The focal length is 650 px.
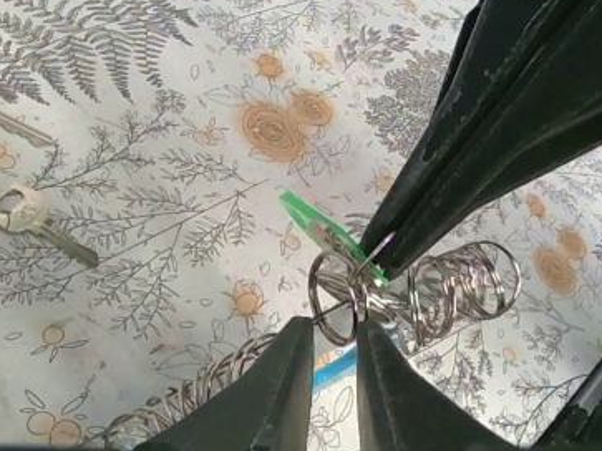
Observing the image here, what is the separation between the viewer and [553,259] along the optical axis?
45.0cm

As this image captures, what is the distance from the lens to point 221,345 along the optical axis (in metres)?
0.298

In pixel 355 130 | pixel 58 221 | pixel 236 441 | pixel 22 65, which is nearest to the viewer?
pixel 236 441

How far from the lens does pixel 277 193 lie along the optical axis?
1.201 ft

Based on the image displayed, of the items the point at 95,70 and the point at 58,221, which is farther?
the point at 95,70

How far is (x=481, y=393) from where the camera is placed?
0.352 metres

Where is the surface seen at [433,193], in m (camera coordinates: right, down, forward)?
(0.028, -0.007, 0.135)

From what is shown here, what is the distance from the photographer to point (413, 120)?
18.22 inches

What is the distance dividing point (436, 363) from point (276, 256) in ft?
0.350

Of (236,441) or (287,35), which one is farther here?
(287,35)

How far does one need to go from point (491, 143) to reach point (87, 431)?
20.0cm

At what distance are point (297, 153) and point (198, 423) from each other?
0.311m

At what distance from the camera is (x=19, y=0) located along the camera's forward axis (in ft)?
1.175

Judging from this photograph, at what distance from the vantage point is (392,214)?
140 millimetres

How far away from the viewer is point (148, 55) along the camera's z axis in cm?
37.9

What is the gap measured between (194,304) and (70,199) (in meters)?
0.075

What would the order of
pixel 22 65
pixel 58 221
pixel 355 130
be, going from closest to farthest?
1. pixel 58 221
2. pixel 22 65
3. pixel 355 130

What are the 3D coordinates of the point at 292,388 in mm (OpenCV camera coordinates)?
(-1, 26, 104)

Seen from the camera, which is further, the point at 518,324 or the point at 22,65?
the point at 518,324

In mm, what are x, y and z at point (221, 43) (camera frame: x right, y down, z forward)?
(-49, -113, 414)

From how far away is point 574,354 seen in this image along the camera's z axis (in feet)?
1.330

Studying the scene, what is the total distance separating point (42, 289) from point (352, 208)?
181mm

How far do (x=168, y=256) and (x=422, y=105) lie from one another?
24.8 cm
